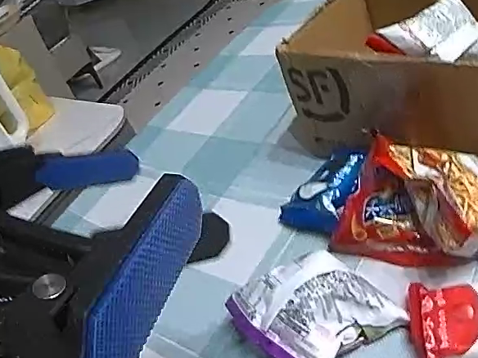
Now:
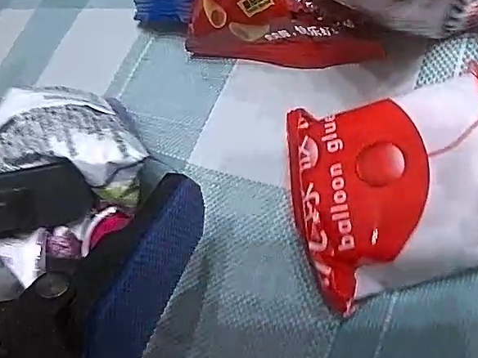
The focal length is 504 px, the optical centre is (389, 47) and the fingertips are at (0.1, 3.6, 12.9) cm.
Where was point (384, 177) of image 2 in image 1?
[464, 318]
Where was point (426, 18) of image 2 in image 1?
[468, 252]
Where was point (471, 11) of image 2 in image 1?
out of view
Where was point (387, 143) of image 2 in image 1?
[466, 304]
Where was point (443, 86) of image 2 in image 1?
out of view
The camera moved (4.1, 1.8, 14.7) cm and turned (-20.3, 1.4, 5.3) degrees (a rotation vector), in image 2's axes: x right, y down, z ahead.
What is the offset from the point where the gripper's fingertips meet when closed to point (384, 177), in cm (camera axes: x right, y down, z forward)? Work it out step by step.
Match in image 1: (464, 318)
Lens distortion: too large to triangulate
Depth ≈ 11.4 cm
Right of the camera = (x - centre x) · depth / focal length = (384 - 389) · 11.4 / 504 = -0.1 cm
Down from the camera = (y - centre y) · depth / focal length = (177 - 47) · 11.4 / 504 = 2.9 cm
Offset = (right, down, depth) - fingertips = (-0.1, 2.9, 11.4) - (0.1, 3.6, 12.9) = (-0.2, -0.7, -1.5) cm
If I closed now, would that point be between the fingertips? yes
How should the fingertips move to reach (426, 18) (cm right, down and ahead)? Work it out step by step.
Match in image 1: (468, 252)
Lens distortion: too large to triangulate
Depth ≈ 14.3 cm
Right of the camera = (x - centre x) · depth / focal length = (426 - 389) · 14.3 / 504 = 1.0 cm
Down from the camera = (y - centre y) · depth / focal length = (18 - 47) · 14.3 / 504 = -0.8 cm
Offset = (right, down, depth) - fingertips = (1.0, -0.8, 14.3) - (0.1, 3.6, 12.9) = (0.9, -4.4, 1.4) cm
If I closed now, would that point be between the fingertips? no
